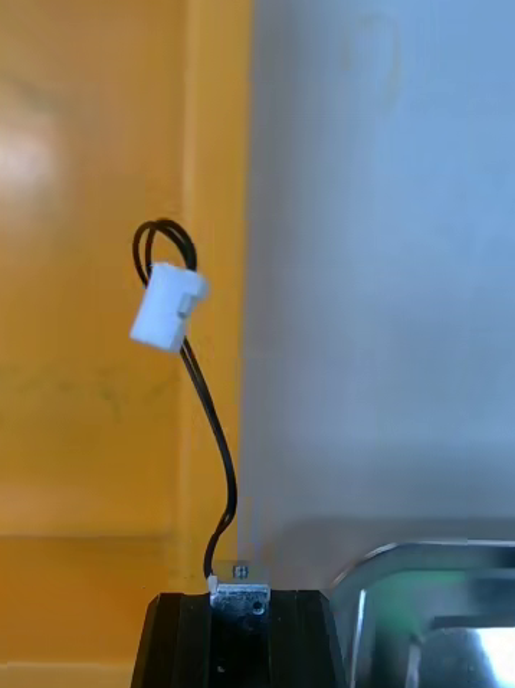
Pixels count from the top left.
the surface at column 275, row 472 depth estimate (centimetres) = 23.3
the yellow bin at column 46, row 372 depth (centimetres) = 21.5
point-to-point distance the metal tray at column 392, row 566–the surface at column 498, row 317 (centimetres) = 10.6
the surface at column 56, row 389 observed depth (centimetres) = 21.6
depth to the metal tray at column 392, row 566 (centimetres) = 21.3
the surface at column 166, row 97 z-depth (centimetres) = 20.1
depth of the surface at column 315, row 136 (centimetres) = 21.0
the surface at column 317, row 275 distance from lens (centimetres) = 22.0
